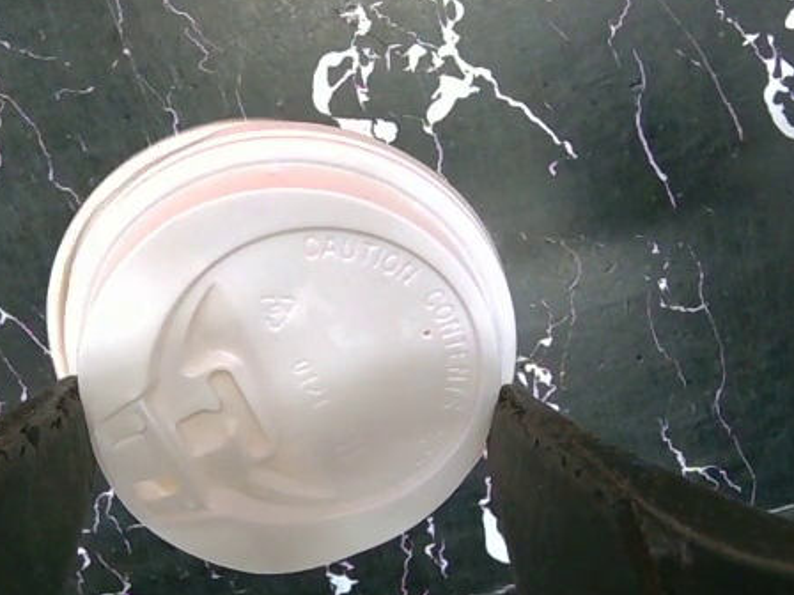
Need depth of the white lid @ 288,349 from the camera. About 135 mm.
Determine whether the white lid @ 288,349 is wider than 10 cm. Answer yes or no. No.
